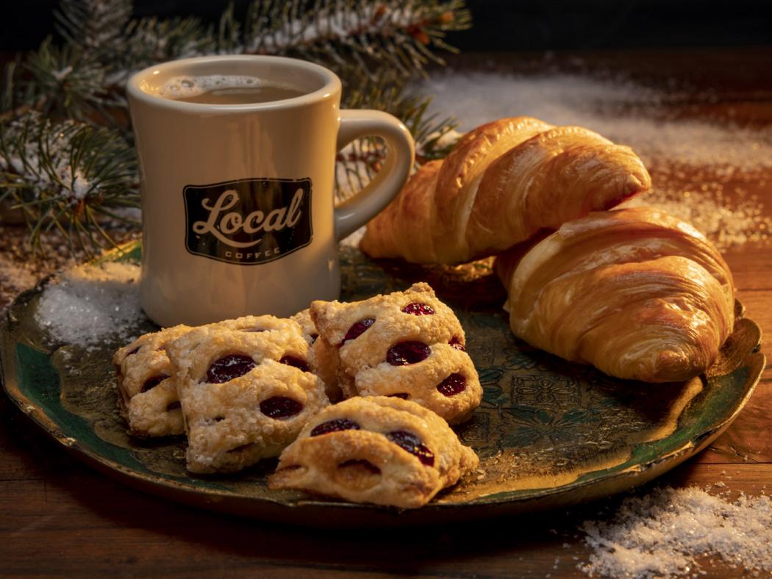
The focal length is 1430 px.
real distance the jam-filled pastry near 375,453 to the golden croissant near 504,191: 17.6 centimeters.
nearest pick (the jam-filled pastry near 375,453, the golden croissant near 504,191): The jam-filled pastry.
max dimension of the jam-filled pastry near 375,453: 6.7 centimeters.
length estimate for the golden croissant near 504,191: 12.6 centimeters.
